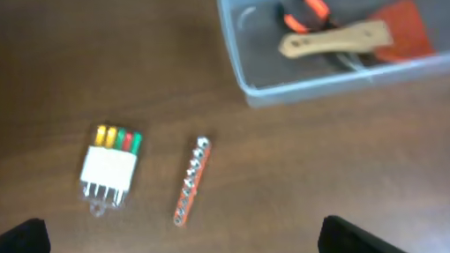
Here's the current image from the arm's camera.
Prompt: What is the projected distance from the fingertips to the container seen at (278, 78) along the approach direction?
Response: About 0.318 metres.

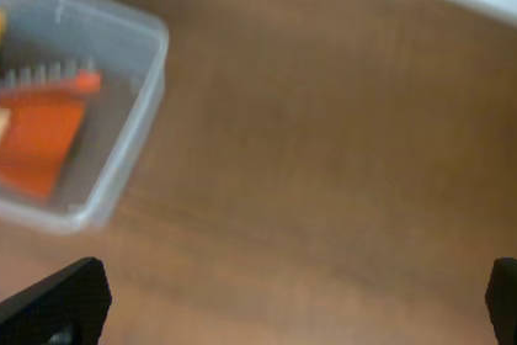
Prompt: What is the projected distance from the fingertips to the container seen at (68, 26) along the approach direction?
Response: About 0.326 metres.

